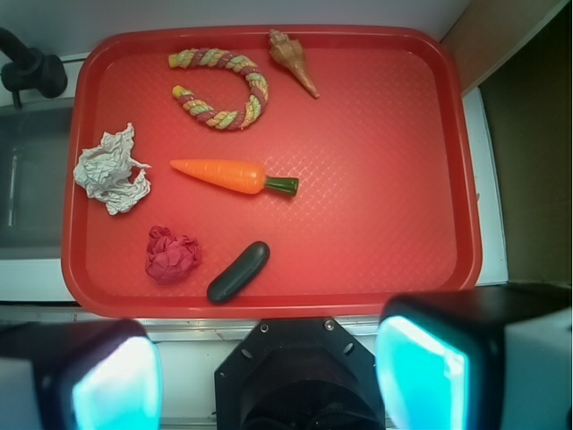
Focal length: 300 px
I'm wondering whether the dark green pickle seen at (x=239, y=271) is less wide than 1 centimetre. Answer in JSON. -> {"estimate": false}
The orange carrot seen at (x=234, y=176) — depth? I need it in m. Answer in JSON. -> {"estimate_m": 0.274}
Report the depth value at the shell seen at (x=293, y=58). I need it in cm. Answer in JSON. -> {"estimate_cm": 29.6}
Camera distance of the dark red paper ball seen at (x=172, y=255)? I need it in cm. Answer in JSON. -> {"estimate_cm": 25.0}
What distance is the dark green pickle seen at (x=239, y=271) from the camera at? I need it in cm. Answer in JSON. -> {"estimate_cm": 26.2}
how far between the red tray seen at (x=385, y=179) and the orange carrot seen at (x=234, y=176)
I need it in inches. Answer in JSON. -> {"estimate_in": 5.9}
